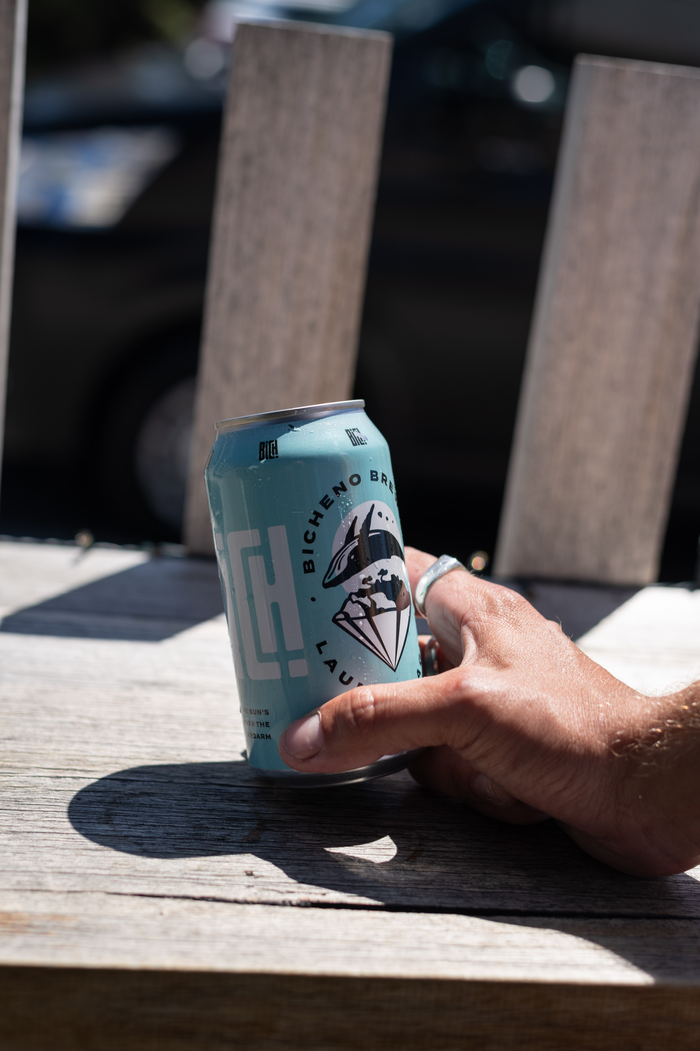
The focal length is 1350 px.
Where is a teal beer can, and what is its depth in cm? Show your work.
Location: (309, 569)
Edges: (299, 408), (321, 783)
Apparent size = √((321 − 299)² + (783 − 408)²) = 376 px
Actual size ≈ 12.4 cm
Depth = focal length × actual size / apparent size = 1350 × 12.4 / 376 = 44.5 cm
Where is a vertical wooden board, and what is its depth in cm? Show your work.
Location: (290, 229)
Edges: (210, 549), (323, 27)
Apparent size = √((323 − 210)² + (549 − 27)²) = 534 px
Actual size ≈ 28.7 cm
Depth = focal length × actual size / apparent size = 1350 × 28.7 / 534 = 72.6 cm
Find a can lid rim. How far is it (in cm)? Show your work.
Location: (290, 413)
Edges: (214, 426), (363, 403)
Apparent size = √((363 − 214)² + (426 − 403)²) = 151 px
Actual size ≈ 5.1 cm
Depth = focal length × actual size / apparent size = 1350 × 5.1 / 151 = 45.6 cm
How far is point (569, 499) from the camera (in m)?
0.778
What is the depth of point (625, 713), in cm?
43.6
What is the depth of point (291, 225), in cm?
72.7
